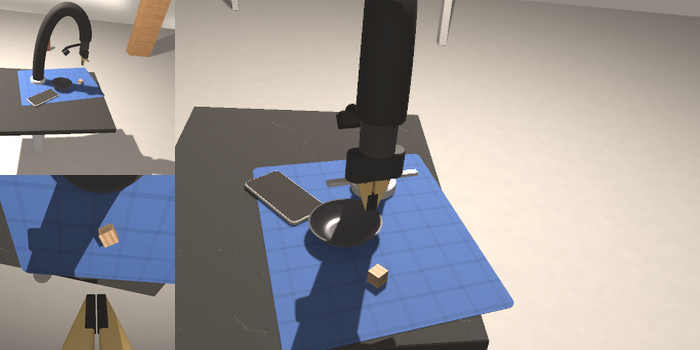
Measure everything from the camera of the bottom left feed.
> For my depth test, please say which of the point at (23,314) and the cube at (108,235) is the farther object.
The point at (23,314).
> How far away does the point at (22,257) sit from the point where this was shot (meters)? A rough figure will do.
0.29 m.
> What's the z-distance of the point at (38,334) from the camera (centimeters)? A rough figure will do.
189 cm.
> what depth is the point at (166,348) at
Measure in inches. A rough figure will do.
77 in.
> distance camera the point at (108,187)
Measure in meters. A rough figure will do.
0.18 m.
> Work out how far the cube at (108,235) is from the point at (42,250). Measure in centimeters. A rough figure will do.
12 cm.
